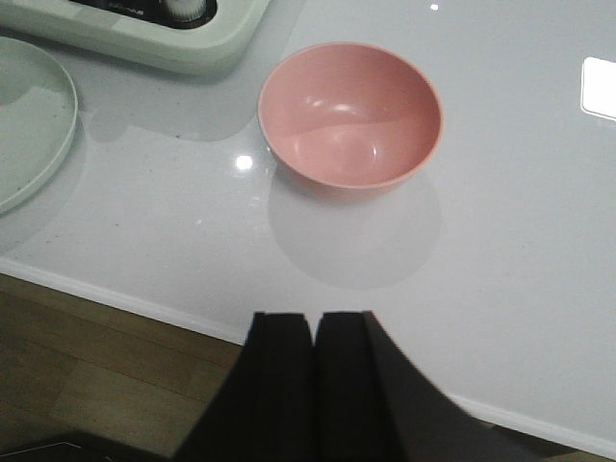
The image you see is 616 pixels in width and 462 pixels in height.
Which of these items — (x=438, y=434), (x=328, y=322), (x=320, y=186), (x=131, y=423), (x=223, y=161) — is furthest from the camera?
(x=131, y=423)

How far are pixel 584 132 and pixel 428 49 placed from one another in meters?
0.158

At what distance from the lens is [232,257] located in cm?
34.8

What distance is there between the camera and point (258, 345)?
0.313ft

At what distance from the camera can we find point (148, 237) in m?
0.352

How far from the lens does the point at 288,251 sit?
35.3 cm

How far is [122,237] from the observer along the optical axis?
1.151ft

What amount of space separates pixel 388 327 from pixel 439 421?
0.871 feet

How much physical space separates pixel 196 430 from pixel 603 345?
0.346 m

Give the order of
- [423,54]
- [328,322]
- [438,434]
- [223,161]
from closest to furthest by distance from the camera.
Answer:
[438,434]
[328,322]
[223,161]
[423,54]

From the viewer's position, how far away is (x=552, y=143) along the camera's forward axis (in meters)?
0.411

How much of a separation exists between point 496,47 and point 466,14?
5.0 centimetres

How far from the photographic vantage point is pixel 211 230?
0.357 m

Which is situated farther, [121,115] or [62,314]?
[62,314]

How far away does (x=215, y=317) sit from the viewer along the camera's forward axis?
0.327 meters

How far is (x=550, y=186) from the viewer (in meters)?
0.390

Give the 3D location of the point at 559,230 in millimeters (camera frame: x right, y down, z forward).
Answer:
(198, 8, 371)

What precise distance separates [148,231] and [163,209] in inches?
0.81

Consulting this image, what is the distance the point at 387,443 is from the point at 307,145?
1.047ft

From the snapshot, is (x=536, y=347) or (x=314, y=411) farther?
(x=536, y=347)

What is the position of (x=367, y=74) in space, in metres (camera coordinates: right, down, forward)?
(0.051, -0.118, 0.386)

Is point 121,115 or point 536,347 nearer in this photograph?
point 536,347

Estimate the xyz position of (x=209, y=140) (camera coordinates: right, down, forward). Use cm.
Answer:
(-8.0, -6.7, 39.5)
